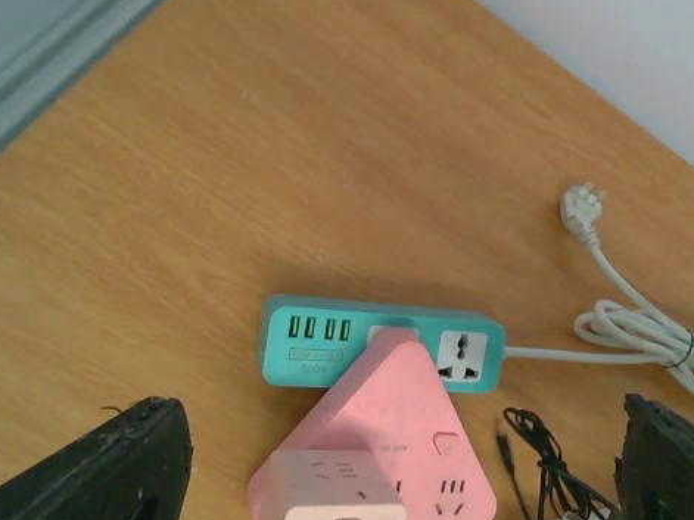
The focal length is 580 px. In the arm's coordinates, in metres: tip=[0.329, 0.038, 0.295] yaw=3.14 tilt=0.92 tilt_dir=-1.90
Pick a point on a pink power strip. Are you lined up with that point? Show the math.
Pink power strip: pixel (391, 408)
Going straight down, the gripper lands at: (210, 456)
Offset right in the image ≈ 0.090 m
Offset up in the image ≈ 0.027 m
Image right, in the arm's axes = (cos(yaw), sin(yaw)) = (cos(3.14), sin(3.14)) = (-1.000, 0.002)
Image up, in the arm's axes = (-sin(yaw), cos(yaw)) = (-0.002, -1.000)
Move = offset right · image right + offset up · image up = 0.090 · (-1.000, 0.002) + 0.027 · (-0.002, -1.000) = (-0.090, -0.027) m
Target = tip + move = (0.329, 0.038) + (-0.090, -0.027) = (0.239, 0.011) m
Distance to move = √((-0.090)² + (-0.027)²) = 0.094 m
Lined up (within 0.02 m)? 0.094 ≥ 0.02, so no
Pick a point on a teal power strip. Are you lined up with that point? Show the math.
Teal power strip: pixel (311, 341)
Going straight down, the gripper lands at: (210, 456)
Offset right in the image ≈ 0.045 m
Offset up in the image ≈ 0.065 m
Image right, in the arm's axes = (cos(yaw), sin(yaw)) = (cos(3.14), sin(3.14)) = (-1.000, 0.002)
Image up, in the arm's axes = (-sin(yaw), cos(yaw)) = (-0.002, -1.000)
Move = offset right · image right + offset up · image up = 0.045 · (-1.000, 0.002) + 0.065 · (-0.002, -1.000) = (-0.045, -0.065) m
Target = tip + move = (0.329, 0.038) + (-0.045, -0.065) = (0.284, -0.027) m
Distance to move = √((-0.045)² + (-0.065)²) = 0.079 m
Lined up (within 0.02 m)? 0.079 ≥ 0.02, so no
